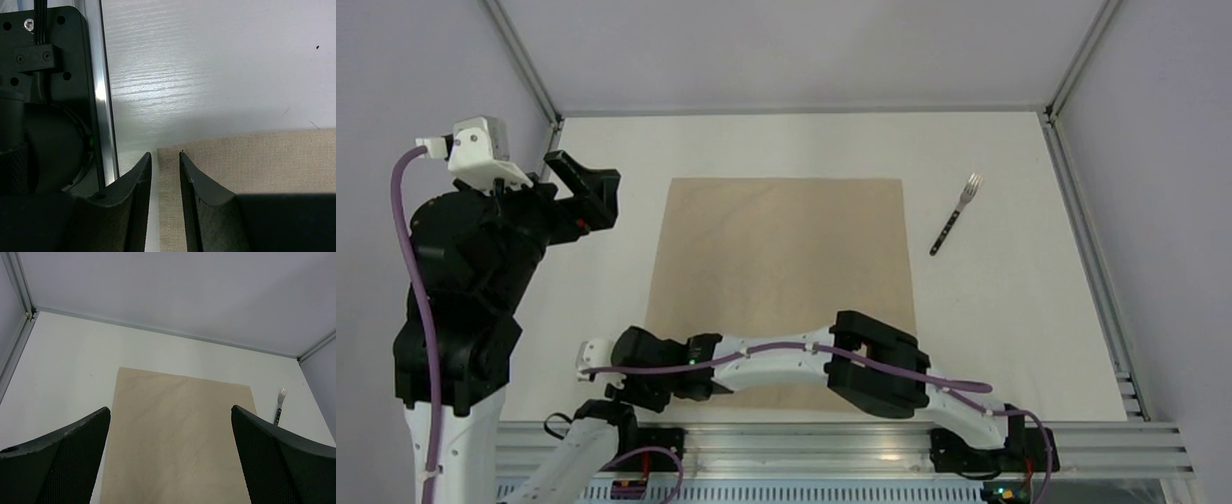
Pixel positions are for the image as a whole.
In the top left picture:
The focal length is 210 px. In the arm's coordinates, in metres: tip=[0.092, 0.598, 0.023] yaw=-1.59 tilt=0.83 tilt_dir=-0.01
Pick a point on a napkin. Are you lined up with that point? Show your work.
Napkin: pixel (252, 163)
Spot straight below the gripper: (164, 152)
Gap right in the image: about 0.068 m
Gap up in the image: about -0.009 m
Image right, in the arm's axes = (cos(yaw), sin(yaw)) = (cos(-1.59), sin(-1.59)) = (-0.019, -1.000)
Image up, in the arm's axes = (-sin(yaw), cos(yaw)) = (1.000, -0.019)
Move = gap right * image right + gap up * image up = 0.068 * (-0.019, -1.000) + (-0.009) * (1.000, -0.019) = (-0.010, -0.068) m
Goal = tip + move = (0.092, 0.598) + (-0.010, -0.068) = (0.082, 0.530) m
Distance to move = sqrt((-0.010)^2 + (-0.068)^2) = 0.069 m
Lined up (within 0.02 m)? 0.069 >= 0.02, so no
